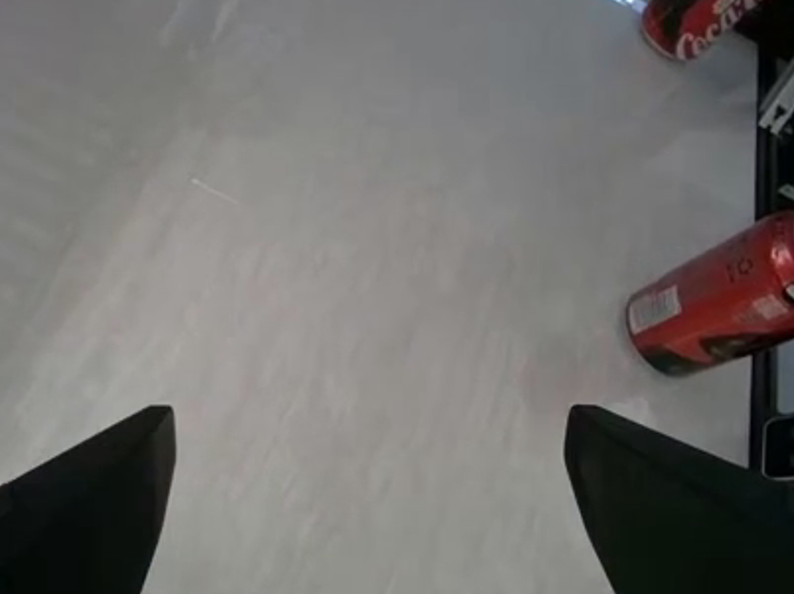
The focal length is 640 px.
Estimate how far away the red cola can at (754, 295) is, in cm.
35.3
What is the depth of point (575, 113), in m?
0.494
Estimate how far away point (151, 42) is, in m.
0.406
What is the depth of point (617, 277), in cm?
44.2
